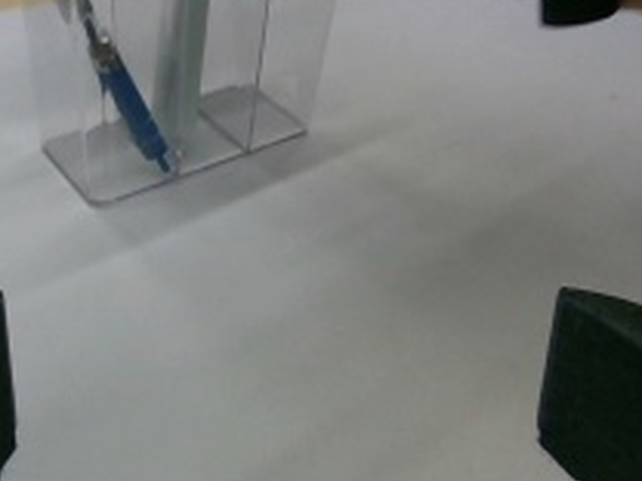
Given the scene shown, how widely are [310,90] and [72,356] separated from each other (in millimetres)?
180

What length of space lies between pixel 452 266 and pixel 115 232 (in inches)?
5.68

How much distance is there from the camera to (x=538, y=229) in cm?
32.8

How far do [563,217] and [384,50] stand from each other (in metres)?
0.170

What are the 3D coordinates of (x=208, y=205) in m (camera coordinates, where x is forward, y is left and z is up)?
(0.300, 0.051, 0.016)

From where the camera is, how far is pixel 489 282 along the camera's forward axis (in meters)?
0.294

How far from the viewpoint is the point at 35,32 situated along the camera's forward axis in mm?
263

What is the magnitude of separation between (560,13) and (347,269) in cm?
12.6

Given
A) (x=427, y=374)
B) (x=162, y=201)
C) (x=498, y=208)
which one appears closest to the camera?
(x=427, y=374)

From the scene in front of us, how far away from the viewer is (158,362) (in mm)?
231

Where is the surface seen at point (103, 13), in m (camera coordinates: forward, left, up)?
(0.233, 0.077, 0.080)

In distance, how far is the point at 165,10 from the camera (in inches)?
9.79

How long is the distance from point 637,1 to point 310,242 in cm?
15.3

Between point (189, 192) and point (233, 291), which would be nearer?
point (233, 291)

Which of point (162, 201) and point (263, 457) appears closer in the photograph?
point (263, 457)

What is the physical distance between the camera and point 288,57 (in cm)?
31.0

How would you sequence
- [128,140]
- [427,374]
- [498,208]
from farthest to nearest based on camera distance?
[498,208]
[128,140]
[427,374]

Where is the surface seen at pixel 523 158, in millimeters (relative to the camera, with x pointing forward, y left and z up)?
(372, -104, 42)

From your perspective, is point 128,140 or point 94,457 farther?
point 128,140

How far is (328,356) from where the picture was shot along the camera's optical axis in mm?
247

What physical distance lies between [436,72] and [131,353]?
0.927 ft

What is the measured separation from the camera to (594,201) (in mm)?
353

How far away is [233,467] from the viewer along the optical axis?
0.206 meters
